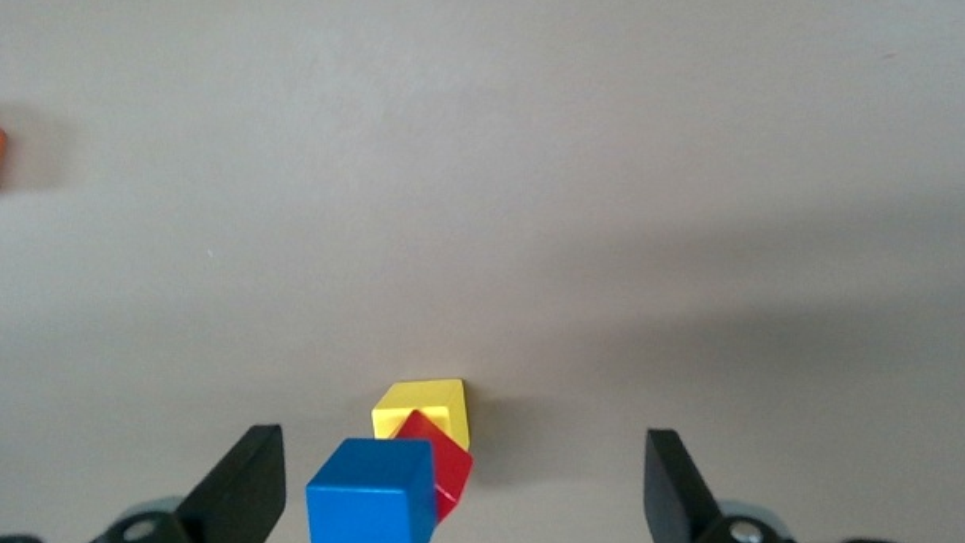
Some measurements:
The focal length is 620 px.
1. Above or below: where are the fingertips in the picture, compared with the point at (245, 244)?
below
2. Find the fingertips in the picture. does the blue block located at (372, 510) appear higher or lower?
lower
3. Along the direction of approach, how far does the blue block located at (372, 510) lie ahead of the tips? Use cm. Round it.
12 cm
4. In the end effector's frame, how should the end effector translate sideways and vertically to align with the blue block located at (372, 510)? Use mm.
55 mm to the left, 92 mm down
